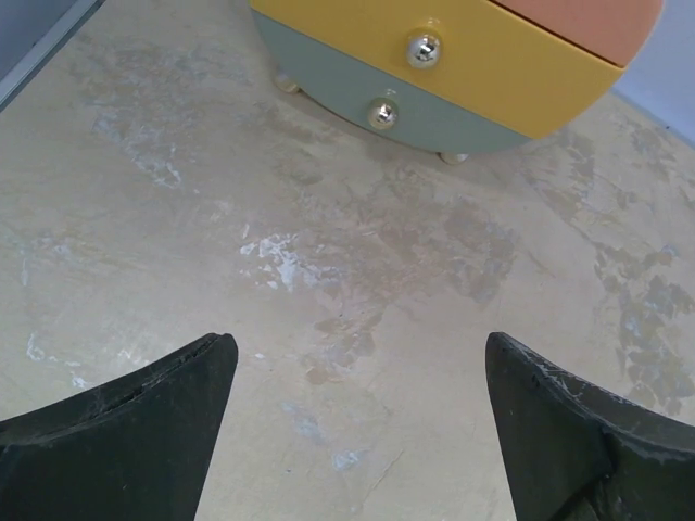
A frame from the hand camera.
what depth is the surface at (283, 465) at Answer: 32.4 centimetres
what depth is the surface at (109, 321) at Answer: 32.2 centimetres
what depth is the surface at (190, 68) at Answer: 38.0 centimetres
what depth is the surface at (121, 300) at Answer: 32.7 centimetres
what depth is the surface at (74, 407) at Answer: 8.5 centimetres
